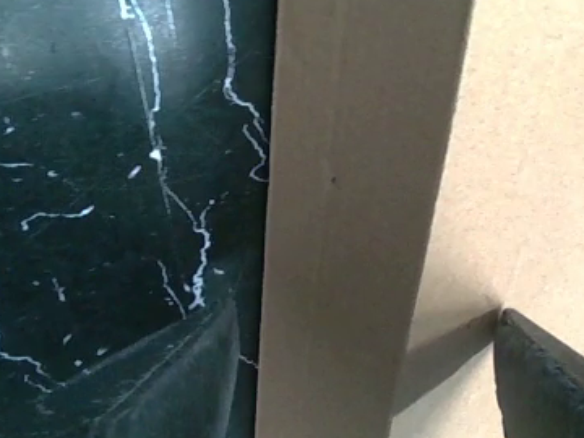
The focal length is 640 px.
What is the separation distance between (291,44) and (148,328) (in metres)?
0.074

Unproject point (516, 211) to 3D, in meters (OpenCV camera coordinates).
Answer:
(0.044, -0.001, 0.122)

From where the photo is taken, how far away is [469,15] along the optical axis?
9.0 centimetres

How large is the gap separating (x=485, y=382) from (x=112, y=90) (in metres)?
0.106

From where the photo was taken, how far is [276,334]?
158 mm

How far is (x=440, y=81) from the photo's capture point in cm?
9.8

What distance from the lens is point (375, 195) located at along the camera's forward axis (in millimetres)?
116

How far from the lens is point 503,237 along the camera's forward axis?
0.123 m

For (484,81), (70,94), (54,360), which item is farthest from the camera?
(54,360)

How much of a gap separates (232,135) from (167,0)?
0.104ft

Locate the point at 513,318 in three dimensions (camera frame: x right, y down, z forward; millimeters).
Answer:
(45, 20, 126)

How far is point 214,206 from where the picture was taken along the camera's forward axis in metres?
0.148

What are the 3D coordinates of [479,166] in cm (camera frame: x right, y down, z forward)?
(3.3, -0.9, 10.8)

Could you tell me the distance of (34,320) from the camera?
0.447ft

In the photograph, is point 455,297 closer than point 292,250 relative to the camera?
Yes

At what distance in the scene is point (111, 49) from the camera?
0.394 ft

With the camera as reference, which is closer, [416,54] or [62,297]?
[416,54]

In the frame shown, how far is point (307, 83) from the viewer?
125 millimetres

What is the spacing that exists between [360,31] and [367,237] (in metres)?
0.038

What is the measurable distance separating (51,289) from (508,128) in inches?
3.76

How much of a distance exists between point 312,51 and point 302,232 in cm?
3.9

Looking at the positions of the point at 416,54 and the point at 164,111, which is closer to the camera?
the point at 416,54

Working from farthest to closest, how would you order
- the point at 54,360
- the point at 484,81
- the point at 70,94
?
the point at 54,360, the point at 70,94, the point at 484,81
